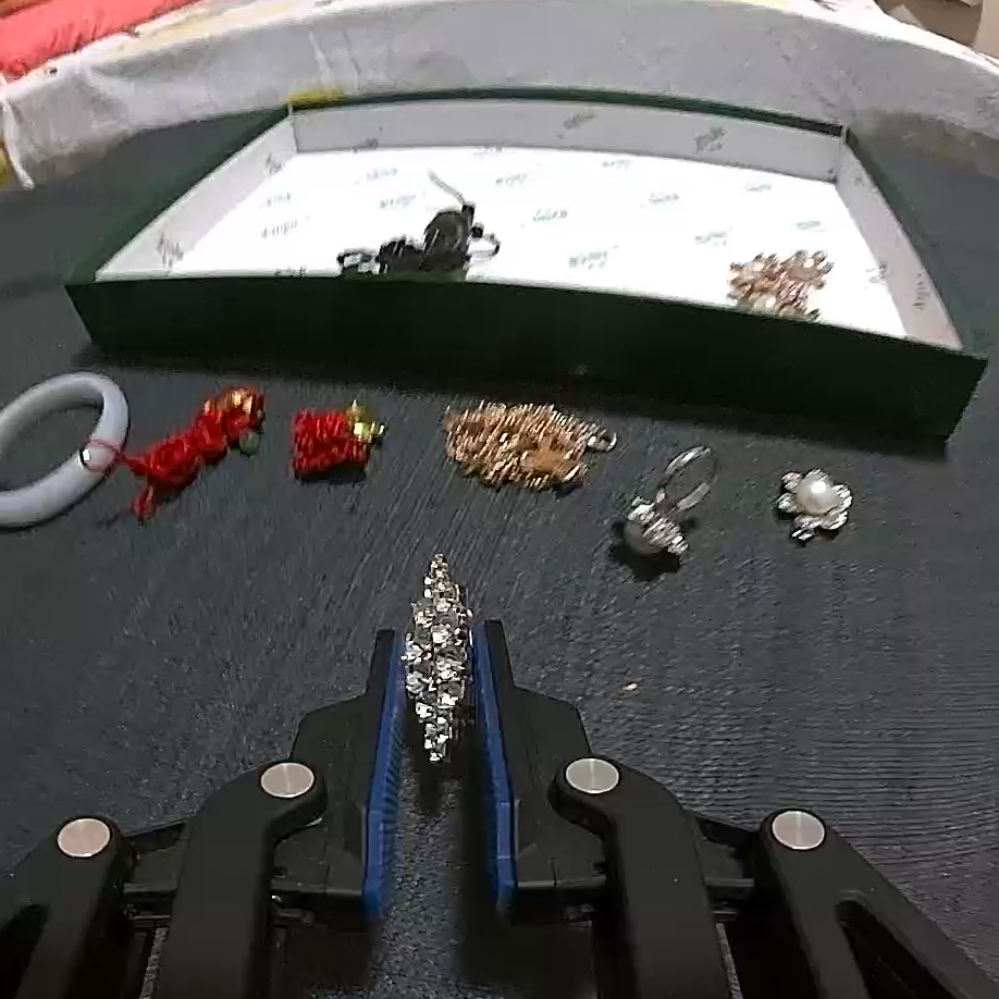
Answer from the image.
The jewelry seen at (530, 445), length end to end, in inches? around 1.8 inches
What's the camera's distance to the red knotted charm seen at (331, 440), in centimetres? around 18.4 centimetres
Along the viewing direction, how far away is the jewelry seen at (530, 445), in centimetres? around 18.2 centimetres
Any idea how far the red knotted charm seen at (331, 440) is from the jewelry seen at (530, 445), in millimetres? around 55 millimetres
